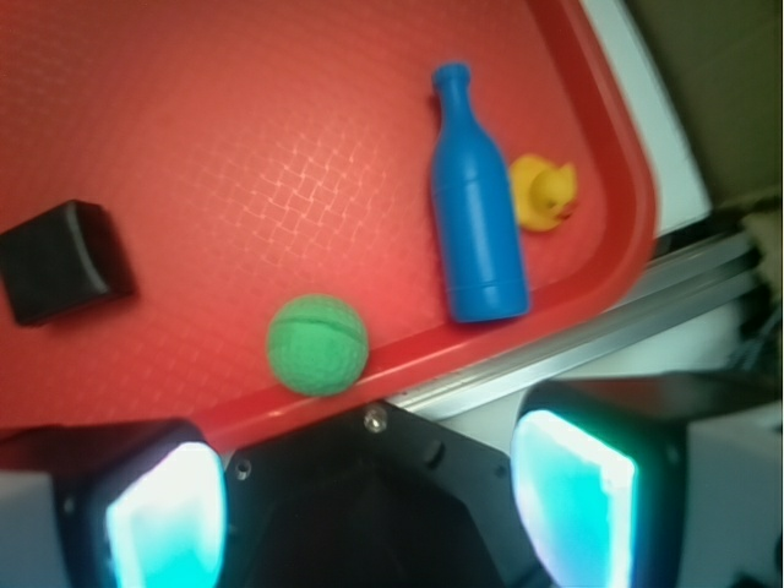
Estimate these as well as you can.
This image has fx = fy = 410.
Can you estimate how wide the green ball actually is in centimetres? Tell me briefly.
It measures about 3.9 cm.
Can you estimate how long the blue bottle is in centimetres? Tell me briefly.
About 10.8 cm.
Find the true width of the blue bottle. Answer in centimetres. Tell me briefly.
I'd estimate 3.2 cm.
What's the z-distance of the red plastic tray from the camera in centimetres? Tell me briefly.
Estimated at 18.7 cm.
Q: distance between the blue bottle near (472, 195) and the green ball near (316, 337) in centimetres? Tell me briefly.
Around 8.4 cm.
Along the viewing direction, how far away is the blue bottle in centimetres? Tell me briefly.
About 16.2 cm from the camera.
